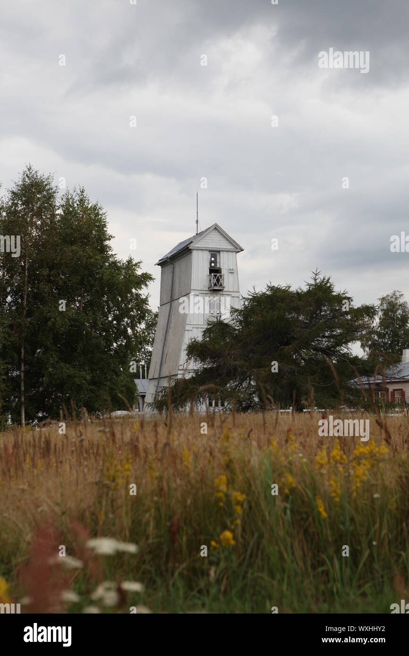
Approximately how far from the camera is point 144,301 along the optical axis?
124ft

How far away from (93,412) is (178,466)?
97.2 ft

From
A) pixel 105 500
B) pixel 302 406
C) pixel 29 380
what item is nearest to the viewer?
pixel 105 500

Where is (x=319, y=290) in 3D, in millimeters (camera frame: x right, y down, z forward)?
(4842, -1574, 27531)

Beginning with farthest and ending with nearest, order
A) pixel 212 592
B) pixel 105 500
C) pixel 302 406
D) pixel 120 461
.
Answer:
1. pixel 302 406
2. pixel 120 461
3. pixel 105 500
4. pixel 212 592

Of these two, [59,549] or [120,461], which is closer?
[59,549]

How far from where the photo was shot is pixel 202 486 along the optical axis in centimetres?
467

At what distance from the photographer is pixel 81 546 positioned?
3.47m

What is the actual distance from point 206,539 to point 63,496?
122 cm

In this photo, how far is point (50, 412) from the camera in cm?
3422

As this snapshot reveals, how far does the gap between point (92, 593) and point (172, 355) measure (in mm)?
36167

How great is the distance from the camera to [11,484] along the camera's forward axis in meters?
6.03

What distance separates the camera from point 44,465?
264 inches

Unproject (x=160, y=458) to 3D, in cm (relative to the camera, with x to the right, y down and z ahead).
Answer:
(-34, 101, 508)

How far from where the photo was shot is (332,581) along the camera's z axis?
4082 mm

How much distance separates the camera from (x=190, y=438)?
6.36m

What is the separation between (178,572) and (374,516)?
1442 mm

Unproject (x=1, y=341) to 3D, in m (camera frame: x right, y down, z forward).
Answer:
(-9.46, 0.63, 30.62)

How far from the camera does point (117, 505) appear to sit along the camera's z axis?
467 cm

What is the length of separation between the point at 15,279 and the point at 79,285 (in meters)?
3.74

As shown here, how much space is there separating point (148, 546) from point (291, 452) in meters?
1.58

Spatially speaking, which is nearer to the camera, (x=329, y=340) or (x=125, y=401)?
(x=125, y=401)

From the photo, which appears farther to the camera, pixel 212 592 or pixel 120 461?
pixel 120 461
